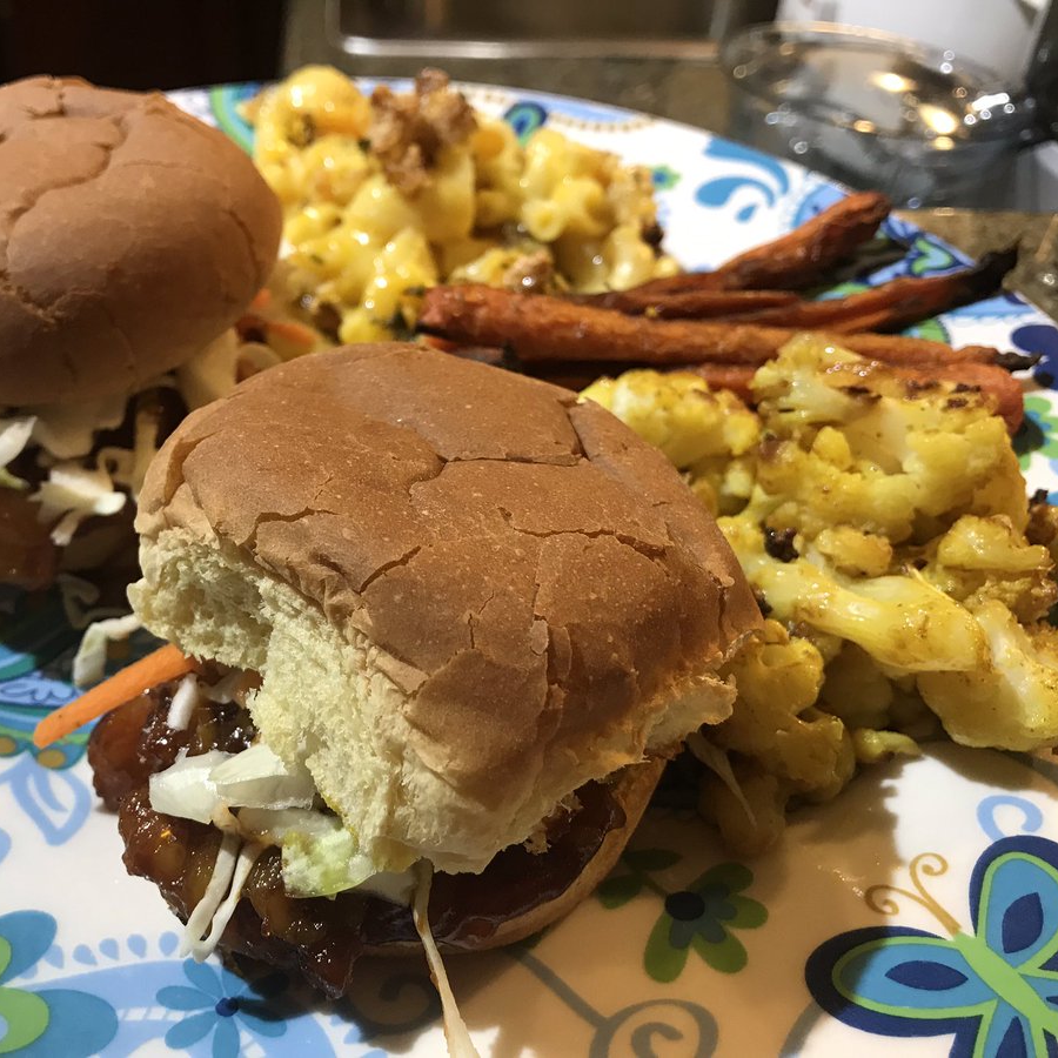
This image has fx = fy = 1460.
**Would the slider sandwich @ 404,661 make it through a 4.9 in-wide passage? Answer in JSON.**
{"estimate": true}

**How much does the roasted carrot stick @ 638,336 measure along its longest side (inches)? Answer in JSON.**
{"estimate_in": 3.8}

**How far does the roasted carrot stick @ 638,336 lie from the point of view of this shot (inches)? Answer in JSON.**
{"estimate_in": 9.7}

